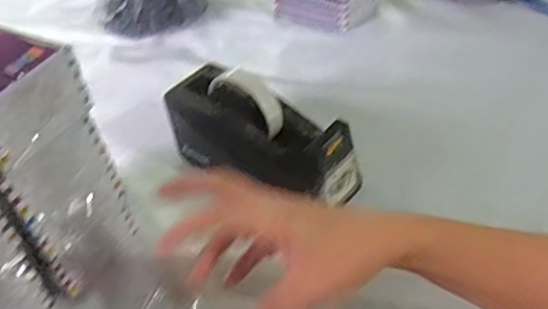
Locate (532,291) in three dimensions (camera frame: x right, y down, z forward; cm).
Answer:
(15.9, 8.4, 34.6)

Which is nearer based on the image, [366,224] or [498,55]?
[366,224]

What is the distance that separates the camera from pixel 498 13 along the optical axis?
2.542ft

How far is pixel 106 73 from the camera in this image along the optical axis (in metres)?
0.78

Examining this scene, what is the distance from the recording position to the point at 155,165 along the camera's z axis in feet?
2.06

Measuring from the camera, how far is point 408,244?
0.34 metres

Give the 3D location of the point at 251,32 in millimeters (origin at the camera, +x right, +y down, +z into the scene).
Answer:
(-34, -180, 807)

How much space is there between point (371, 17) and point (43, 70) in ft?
1.69

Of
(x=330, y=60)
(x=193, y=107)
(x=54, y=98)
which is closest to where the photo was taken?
(x=54, y=98)

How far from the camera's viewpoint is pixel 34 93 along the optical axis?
14.95 inches

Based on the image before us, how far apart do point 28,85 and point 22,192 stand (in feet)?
0.27

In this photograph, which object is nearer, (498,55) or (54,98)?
(54,98)

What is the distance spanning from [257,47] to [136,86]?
17.8cm

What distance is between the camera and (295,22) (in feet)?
2.65

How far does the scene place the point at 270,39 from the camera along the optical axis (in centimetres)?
78.7

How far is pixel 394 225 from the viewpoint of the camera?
34.7 cm

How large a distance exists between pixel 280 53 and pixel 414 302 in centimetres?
40.7

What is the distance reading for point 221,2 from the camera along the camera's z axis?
0.87 meters

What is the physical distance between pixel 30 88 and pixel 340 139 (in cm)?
26.4

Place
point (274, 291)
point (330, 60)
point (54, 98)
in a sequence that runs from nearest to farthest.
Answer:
point (274, 291) → point (54, 98) → point (330, 60)

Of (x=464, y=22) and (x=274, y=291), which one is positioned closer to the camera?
(x=274, y=291)

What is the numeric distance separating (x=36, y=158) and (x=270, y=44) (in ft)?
1.44

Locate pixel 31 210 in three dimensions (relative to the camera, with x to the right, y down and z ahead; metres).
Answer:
(-0.184, 0.043, 0.413)
